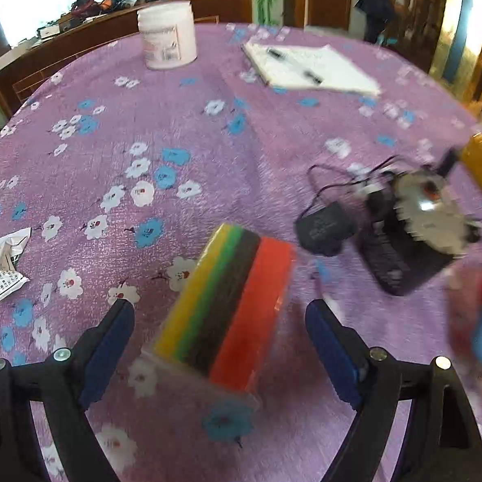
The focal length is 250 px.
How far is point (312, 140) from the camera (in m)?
0.205
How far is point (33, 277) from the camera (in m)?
0.151
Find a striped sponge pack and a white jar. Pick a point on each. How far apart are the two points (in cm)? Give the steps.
Striped sponge pack: at (227, 309), depth ≈ 11.8 cm
White jar: at (167, 40), depth ≈ 28.4 cm
Offset in the image plane ≈ 33.2 cm
Depth offset = 28.4 − 11.8 = 16.6 cm
Total distance = √(offset in the image plane² + depth offset²) = √(33.2² + 16.6²) = 37.1 cm
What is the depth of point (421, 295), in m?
0.124
